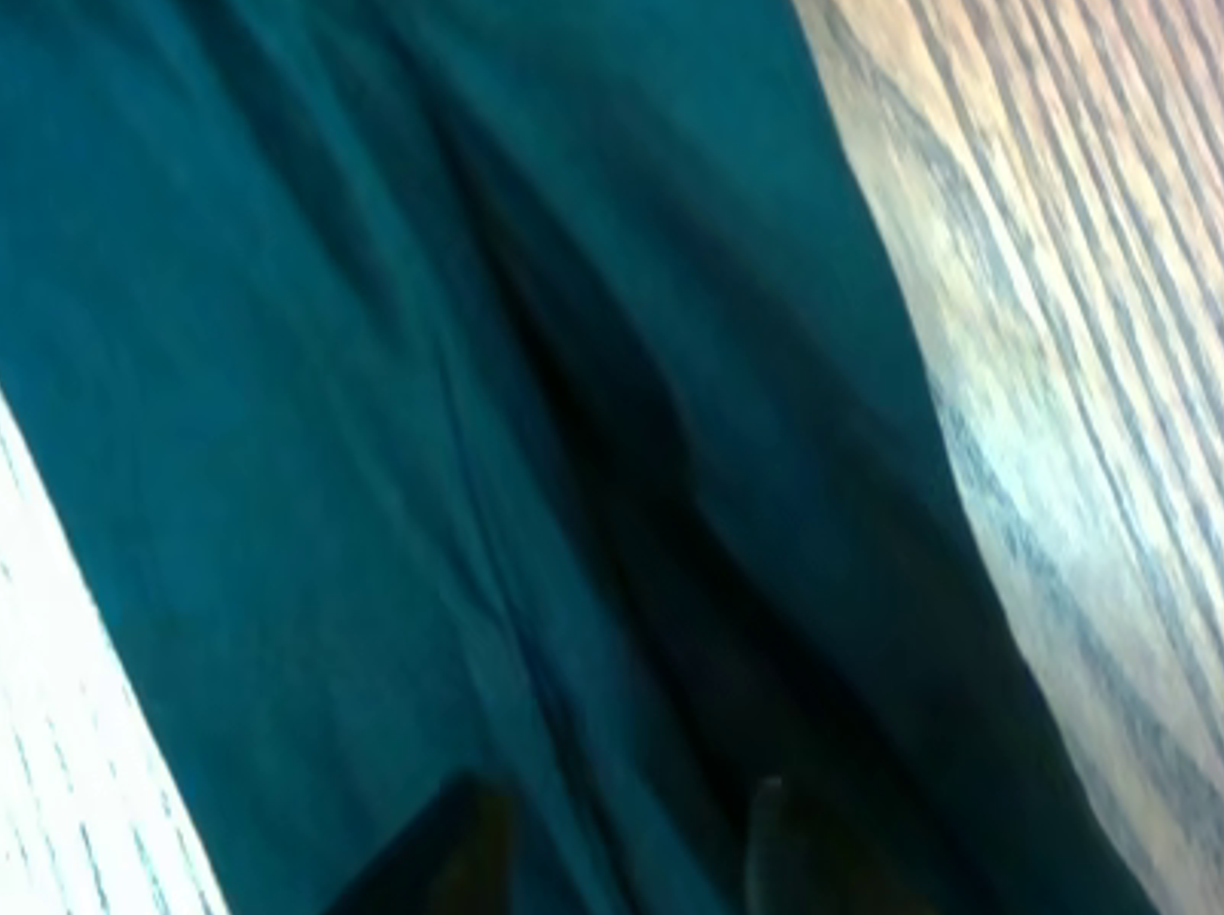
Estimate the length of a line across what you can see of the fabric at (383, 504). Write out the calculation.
Real size ≈ 13.3 cm
Edges: (103, 617), (899, 298)
Size in pixels = sqrt((899 - 103)^2 + (617 - 298)^2) = 858 px
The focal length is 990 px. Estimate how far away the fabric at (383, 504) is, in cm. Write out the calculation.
Depth = focal length * real size / size in pixels = 990 * 13.3 / 858 = 15.3 cm
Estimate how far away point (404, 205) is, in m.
0.149
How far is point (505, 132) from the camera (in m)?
0.149
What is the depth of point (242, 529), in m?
0.153
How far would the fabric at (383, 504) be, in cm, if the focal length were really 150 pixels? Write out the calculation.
Depth = focal length * real size / size in pixels = 150 * 13.3 / 858 = 2.3 cm
